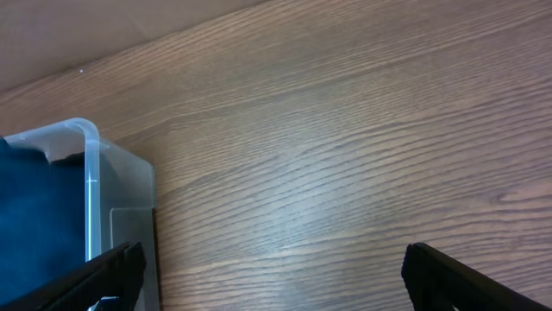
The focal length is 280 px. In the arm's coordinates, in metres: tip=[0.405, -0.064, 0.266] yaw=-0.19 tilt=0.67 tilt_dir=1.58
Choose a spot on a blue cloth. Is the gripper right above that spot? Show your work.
Blue cloth: pixel (31, 180)
Going straight down, the gripper lands at: (308, 229)
Error right in the image ≈ -0.353 m
Error up in the image ≈ 0.057 m
Image right, in the arm's axes = (cos(yaw), sin(yaw)) = (cos(-0.19), sin(-0.19)) = (0.982, -0.189)
Image up, in the arm's axes = (-sin(yaw), cos(yaw)) = (0.189, 0.982)
Move = error right · image right + error up · image up = -0.353 · (0.982, -0.189) + 0.057 · (0.189, 0.982) = (-0.336, 0.123) m
Goal = tip + move = (0.405, -0.064) + (-0.336, 0.123) = (0.069, 0.059) m
Distance to move = √((-0.336)² + 0.123²) = 0.358 m
Lined up (within 0.02 m)? 0.358 ≥ 0.02, so no
